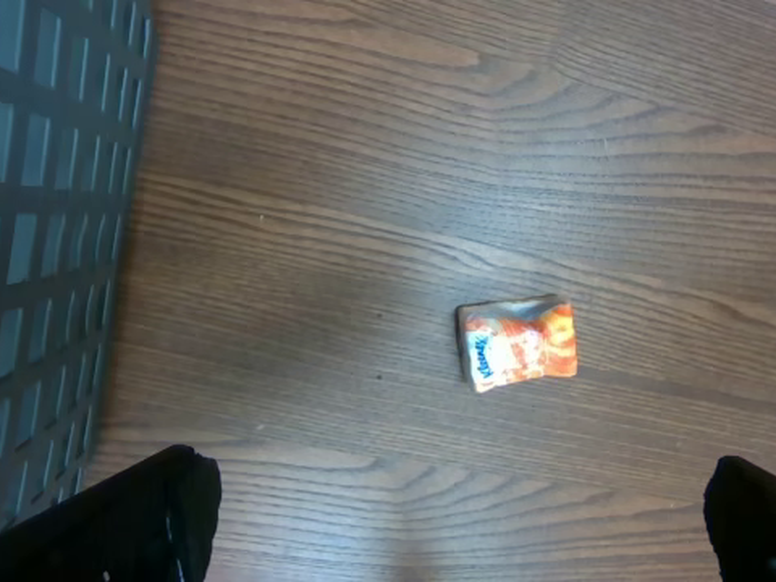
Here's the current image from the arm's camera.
[request] fingers to the small orange packet how far
A rough figure will do. Write numbers in words.
[reply] Twenty-five centimetres.
